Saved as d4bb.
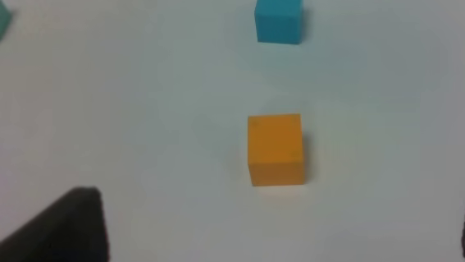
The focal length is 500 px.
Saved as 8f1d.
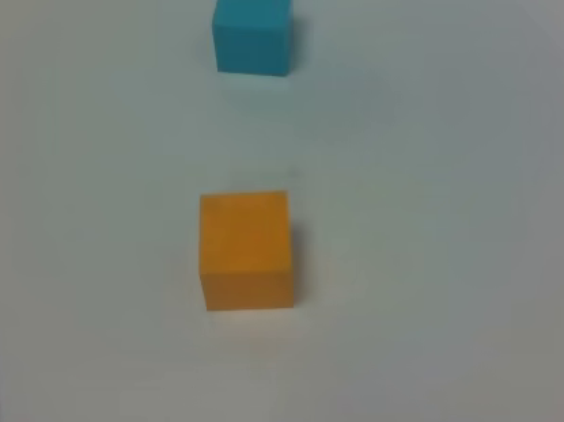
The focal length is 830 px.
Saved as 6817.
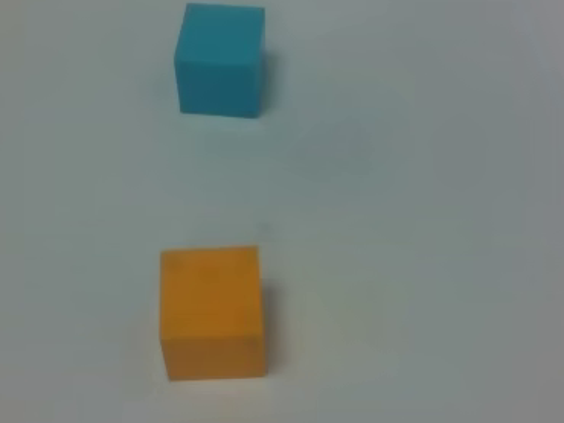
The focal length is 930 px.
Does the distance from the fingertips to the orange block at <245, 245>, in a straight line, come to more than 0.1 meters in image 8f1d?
Yep
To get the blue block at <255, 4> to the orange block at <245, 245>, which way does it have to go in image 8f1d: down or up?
Down
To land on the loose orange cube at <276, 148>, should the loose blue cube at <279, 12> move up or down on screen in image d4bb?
Down
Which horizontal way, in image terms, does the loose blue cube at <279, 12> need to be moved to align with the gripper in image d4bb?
Left
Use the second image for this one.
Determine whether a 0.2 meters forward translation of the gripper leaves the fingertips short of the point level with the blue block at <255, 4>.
Yep
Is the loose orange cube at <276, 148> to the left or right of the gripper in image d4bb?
Right
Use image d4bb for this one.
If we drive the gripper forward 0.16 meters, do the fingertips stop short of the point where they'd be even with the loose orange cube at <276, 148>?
Yep
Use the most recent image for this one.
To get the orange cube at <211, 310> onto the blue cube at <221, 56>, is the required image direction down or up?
Up
